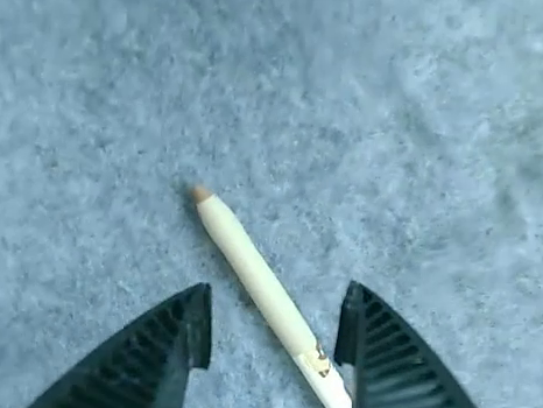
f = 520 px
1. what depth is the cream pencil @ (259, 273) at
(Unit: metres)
The cream pencil @ (259, 273) appears at a camera distance of 0.17 m.
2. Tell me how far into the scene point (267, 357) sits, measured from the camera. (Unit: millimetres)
Point (267, 357) is at a depth of 183 mm.
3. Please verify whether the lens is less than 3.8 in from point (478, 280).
No
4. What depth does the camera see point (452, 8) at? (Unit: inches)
Measured from the camera, point (452, 8) is 7 in away.
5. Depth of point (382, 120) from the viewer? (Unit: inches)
The camera is separated from point (382, 120) by 7 in.
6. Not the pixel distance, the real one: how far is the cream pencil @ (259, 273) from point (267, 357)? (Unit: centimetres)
A string stretched from the cream pencil @ (259, 273) to point (267, 357) would measure 3 cm.
